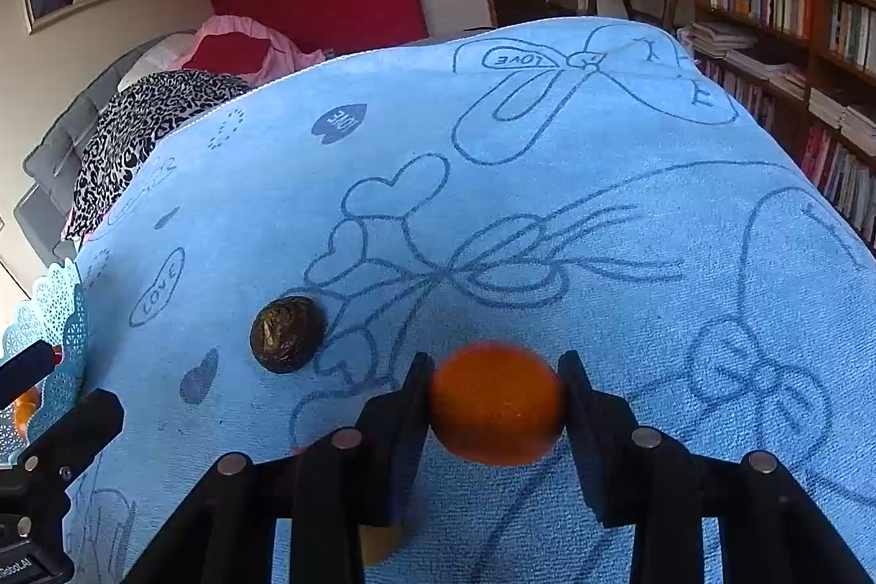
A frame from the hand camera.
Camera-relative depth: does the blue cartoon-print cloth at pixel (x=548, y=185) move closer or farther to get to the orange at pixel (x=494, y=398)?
Closer.
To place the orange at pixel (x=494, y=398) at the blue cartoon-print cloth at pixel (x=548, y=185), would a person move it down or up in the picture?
Up.
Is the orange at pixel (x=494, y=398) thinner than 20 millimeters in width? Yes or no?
No.
